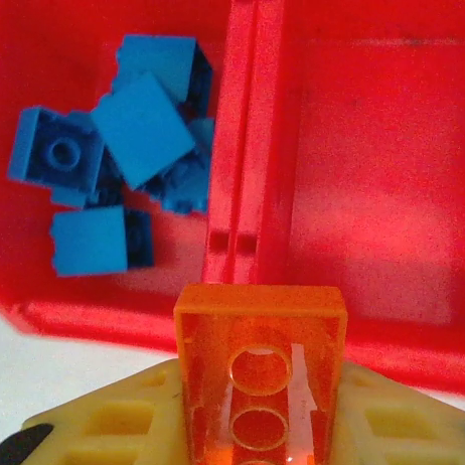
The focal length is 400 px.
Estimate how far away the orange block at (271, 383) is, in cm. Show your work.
Actual size ≈ 2.9 cm
Endpoints: (183, 383), (337, 383)
Size in pixels = 337 - 183 = 154 px
Depth = focal length × actual size / size in pixels = 400 × 2.9 / 154 = 7.5 cm
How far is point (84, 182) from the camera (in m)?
0.185
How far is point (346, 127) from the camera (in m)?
0.204
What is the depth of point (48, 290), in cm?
19.5
